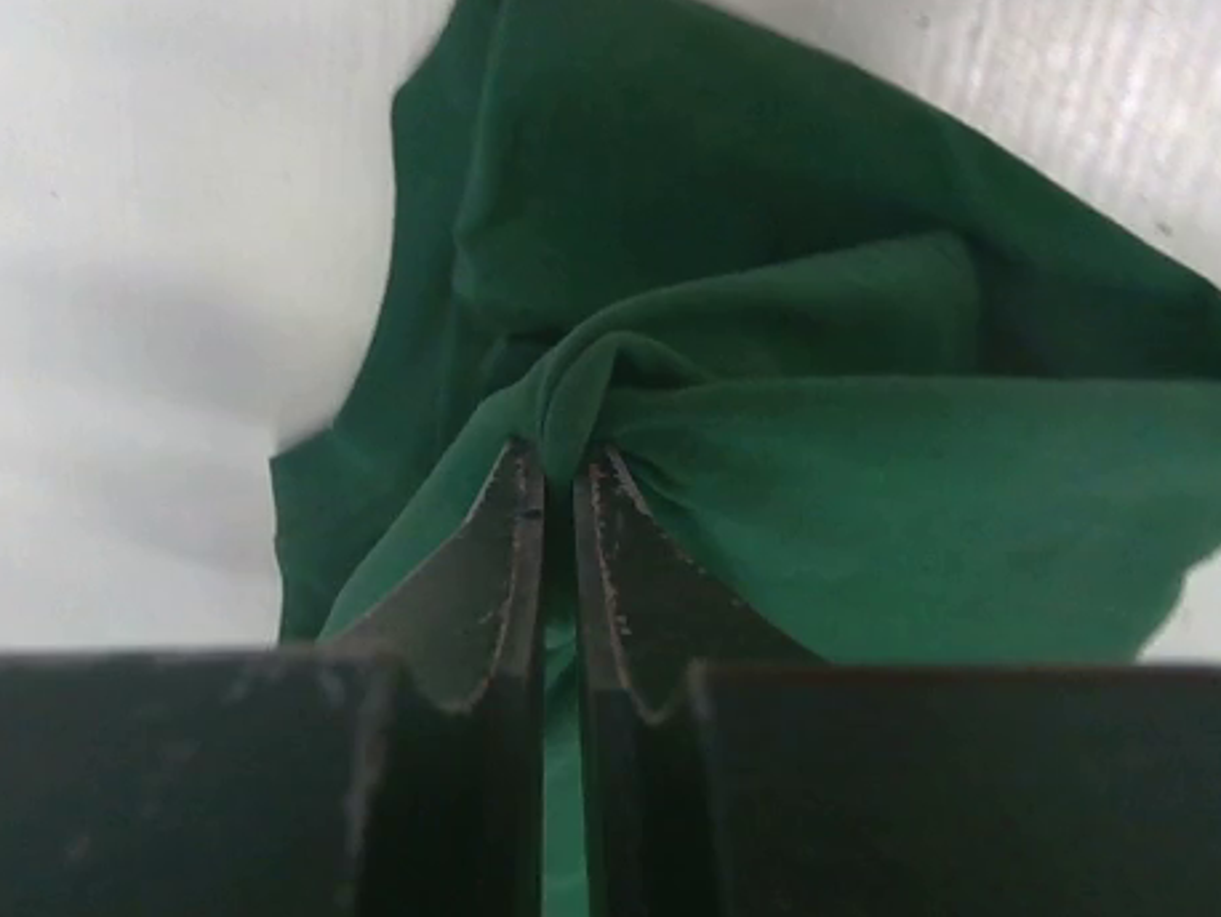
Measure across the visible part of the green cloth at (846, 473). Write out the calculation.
Physical size ≈ 22.9 cm
Edges: (390, 271), (1165, 615)
Size in the image = √((1165 - 390)² + (615 - 271)²) = 848 px
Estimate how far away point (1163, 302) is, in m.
0.24
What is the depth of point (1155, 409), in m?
0.23
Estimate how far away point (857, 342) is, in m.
0.24
